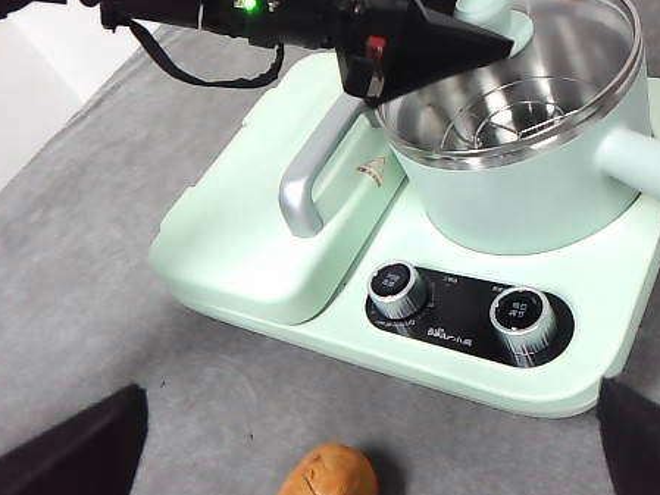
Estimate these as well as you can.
From the viewpoint of this photo, point [83, 253] is 73 centimeters away.
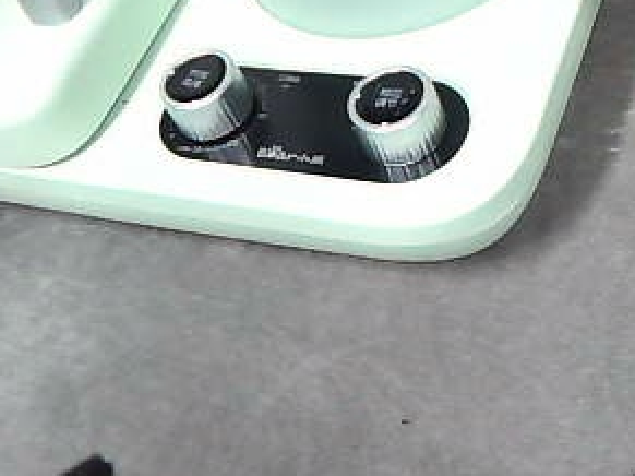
From the viewpoint of this photo, point [145, 295] is 44 centimeters away.
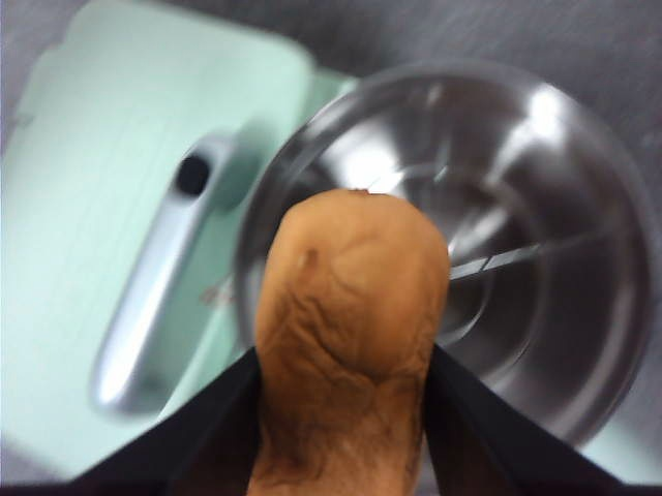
From the viewpoint of this photo, the potato at [351, 331] is 10 centimeters away.
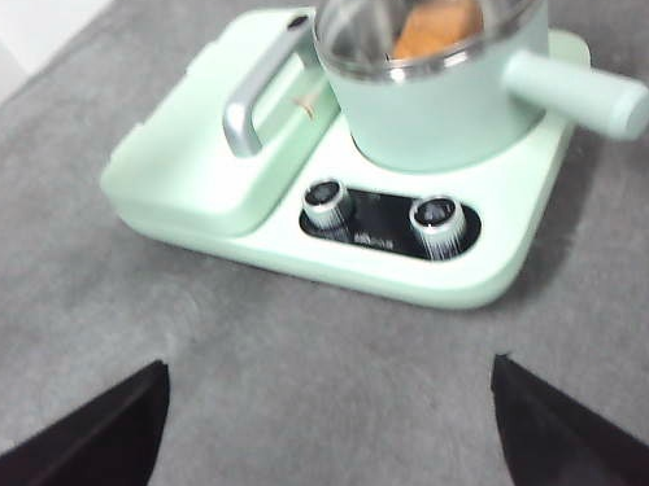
From the viewpoint of this photo, the potatoes at [440, 26] is 37 centimeters away.
